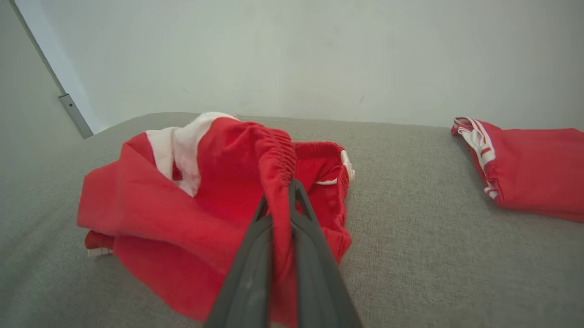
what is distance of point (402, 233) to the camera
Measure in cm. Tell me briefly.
It's about 18.2 cm away.
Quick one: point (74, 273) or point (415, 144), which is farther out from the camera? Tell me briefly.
The more distant is point (415, 144).
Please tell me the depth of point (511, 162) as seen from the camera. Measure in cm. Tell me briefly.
Depth: 20.1 cm.
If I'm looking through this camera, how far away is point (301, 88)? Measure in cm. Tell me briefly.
I'd say 55.4 cm.
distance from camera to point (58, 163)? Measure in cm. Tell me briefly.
I'd estimate 37.9 cm.
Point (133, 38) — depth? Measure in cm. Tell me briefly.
67.4 cm or so.
